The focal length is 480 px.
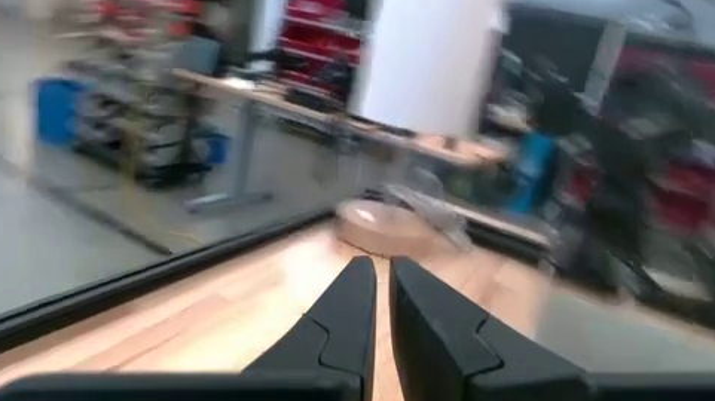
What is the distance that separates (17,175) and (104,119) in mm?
606

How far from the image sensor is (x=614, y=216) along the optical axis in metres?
0.669

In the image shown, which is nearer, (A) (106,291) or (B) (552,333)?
(A) (106,291)

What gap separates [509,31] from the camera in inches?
167.84

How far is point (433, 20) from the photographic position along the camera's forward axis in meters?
0.561

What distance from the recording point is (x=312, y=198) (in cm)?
349.6

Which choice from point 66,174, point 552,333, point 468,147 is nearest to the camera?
point 552,333

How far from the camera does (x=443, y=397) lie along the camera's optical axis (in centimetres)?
6.9

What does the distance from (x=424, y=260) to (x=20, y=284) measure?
178.0cm

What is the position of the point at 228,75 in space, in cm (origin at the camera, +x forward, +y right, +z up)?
(265.7, -72.3, 70.3)

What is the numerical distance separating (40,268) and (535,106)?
385.0 cm

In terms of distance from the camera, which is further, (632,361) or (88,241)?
(88,241)

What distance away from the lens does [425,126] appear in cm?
58.8

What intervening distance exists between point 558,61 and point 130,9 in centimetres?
335.6

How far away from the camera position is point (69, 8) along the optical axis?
424.5cm

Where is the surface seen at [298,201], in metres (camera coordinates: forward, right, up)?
(3.353, -0.416, -0.004)

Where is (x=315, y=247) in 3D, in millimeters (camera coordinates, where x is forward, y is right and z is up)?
(623, -54, -60)

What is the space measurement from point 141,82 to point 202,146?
1.997 feet

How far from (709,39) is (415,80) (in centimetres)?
465.8

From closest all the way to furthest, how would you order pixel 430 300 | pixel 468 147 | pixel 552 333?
pixel 430 300 < pixel 552 333 < pixel 468 147

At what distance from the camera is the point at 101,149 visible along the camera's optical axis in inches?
119.79

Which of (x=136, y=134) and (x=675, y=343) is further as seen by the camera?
(x=136, y=134)

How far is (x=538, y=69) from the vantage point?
165.49 inches
